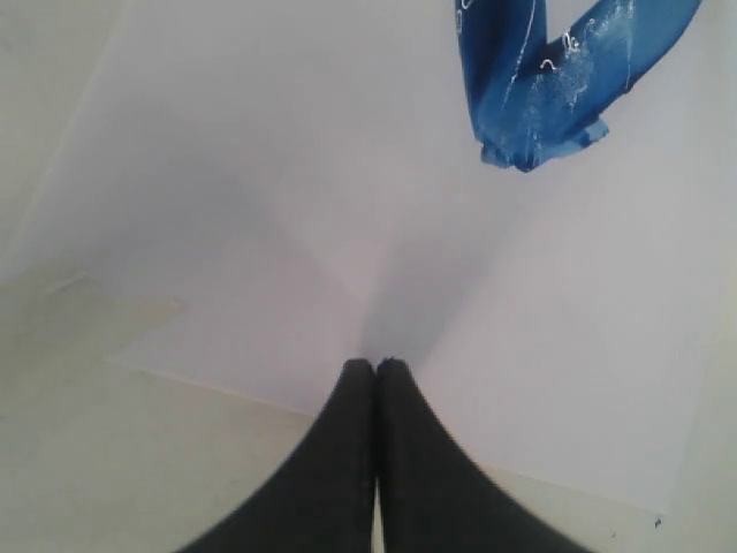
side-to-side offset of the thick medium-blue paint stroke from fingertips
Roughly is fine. 45 millimeters right
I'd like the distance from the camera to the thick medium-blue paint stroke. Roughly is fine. roughly 156 millimeters
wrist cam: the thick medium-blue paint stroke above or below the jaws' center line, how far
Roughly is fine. 58 millimeters up
